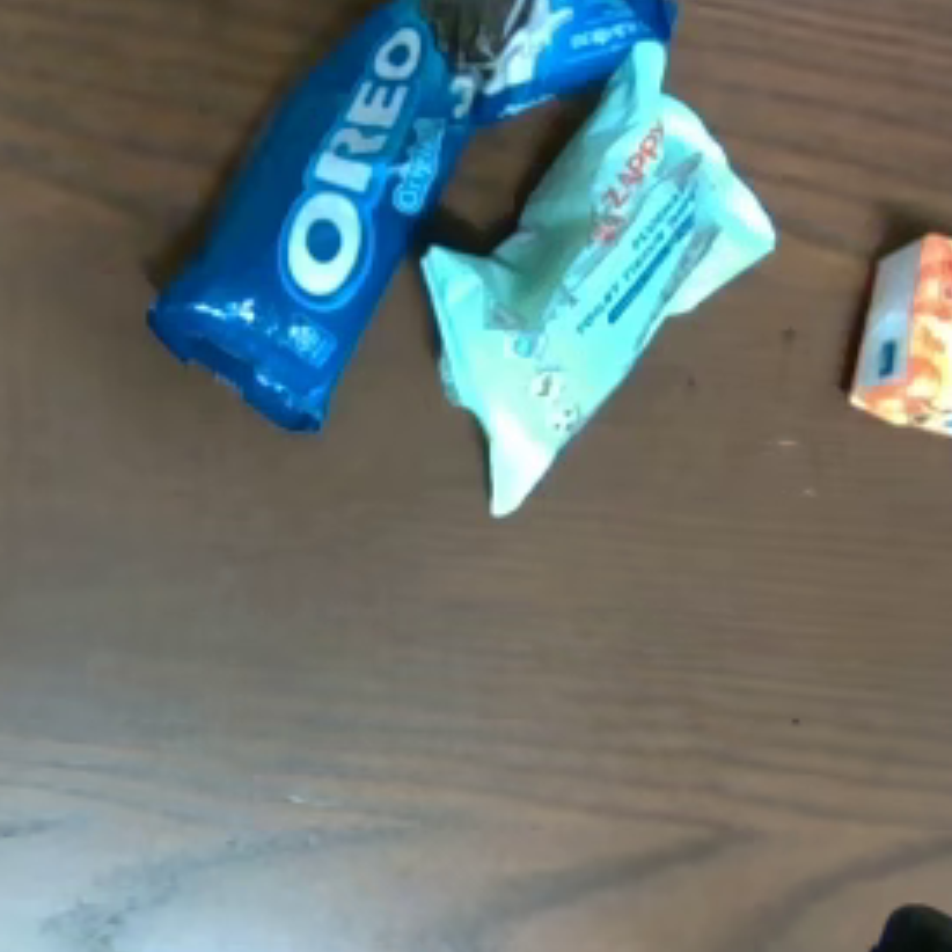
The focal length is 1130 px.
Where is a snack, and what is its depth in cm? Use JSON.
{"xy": [644, 224], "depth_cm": 31.3}
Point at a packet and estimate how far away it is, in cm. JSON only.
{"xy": [512, 33], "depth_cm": 31.4}
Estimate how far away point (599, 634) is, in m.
0.361
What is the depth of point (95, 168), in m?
0.339
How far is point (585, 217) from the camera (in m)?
0.313
